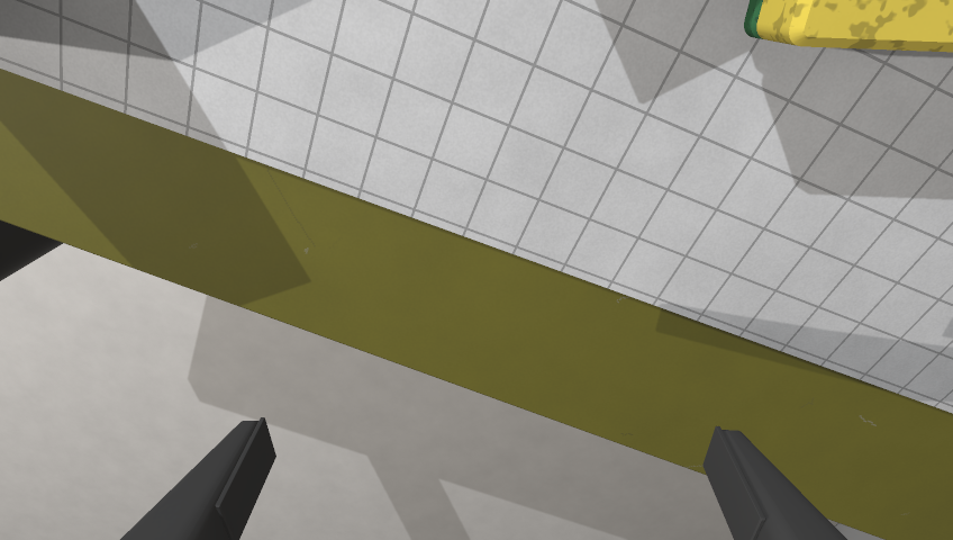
How much space is there between your fingertips and the spot at pixel (x=437, y=5)?
A: 3 cm B: 10 cm C: 1 cm D: 5 cm
B: 10 cm
sideways offset the spot at pixel (x=916, y=452) vs gripper
A: left: 17 cm B: right: 17 cm
B: right: 17 cm
Required end-effector translation to the spot at pixel (x=560, y=64)?
A: right: 2 cm, then up: 6 cm, then forward: 7 cm B: right: 2 cm, then down: 6 cm, then forward: 7 cm
A: right: 2 cm, then up: 6 cm, then forward: 7 cm
How far ahead along the tool axis is the spot at pixel (x=916, y=452) from the TCP?
A: 2 cm B: 7 cm C: 4 cm
B: 7 cm
In the wrist cam view, is the spot at pixel (x=916, y=452) up or down from where the gripper points, and by how much?
A: down: 8 cm B: up: 8 cm
A: down: 8 cm
